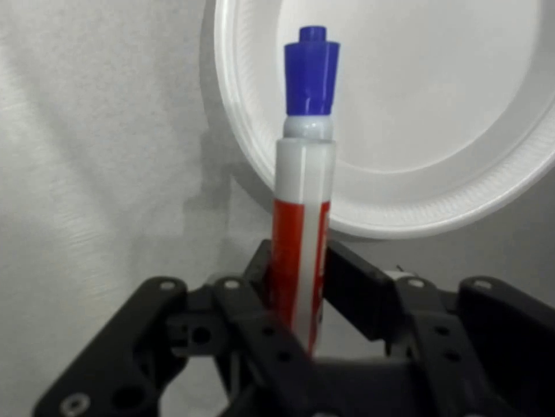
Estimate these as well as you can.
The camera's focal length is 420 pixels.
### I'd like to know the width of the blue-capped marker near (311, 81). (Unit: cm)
Close to 1.8 centimeters.

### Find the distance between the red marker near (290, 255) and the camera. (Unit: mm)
Around 139 millimeters.

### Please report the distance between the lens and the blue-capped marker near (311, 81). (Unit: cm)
About 12.7 centimeters.

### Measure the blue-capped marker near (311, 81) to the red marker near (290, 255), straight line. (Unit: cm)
5.5 centimeters

